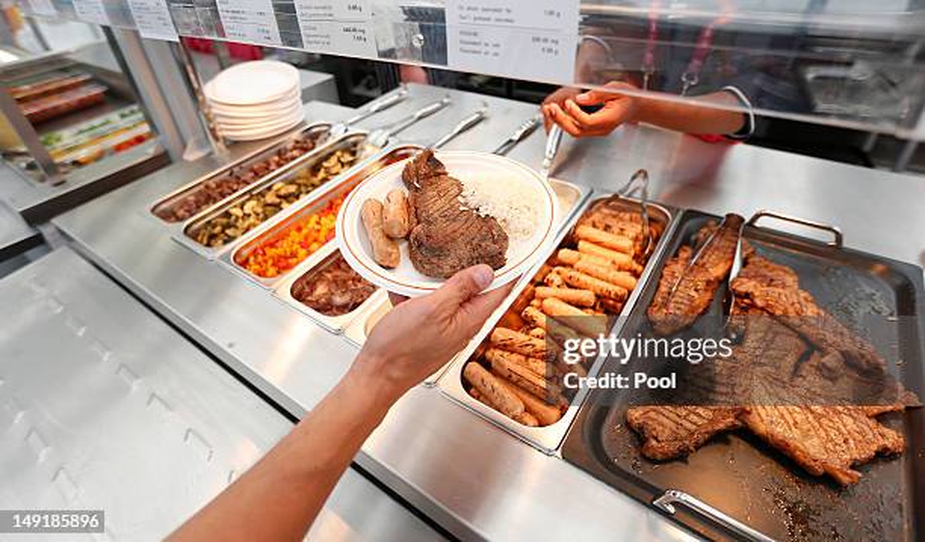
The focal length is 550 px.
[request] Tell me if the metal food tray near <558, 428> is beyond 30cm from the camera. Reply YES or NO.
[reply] YES.
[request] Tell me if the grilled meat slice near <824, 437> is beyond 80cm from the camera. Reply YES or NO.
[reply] NO.
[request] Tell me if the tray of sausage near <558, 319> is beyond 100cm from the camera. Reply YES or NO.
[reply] NO.
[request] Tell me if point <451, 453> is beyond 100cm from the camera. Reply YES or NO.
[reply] NO.
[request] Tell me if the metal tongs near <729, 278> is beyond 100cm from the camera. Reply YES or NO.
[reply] NO.
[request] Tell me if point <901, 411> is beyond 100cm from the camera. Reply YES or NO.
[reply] NO.
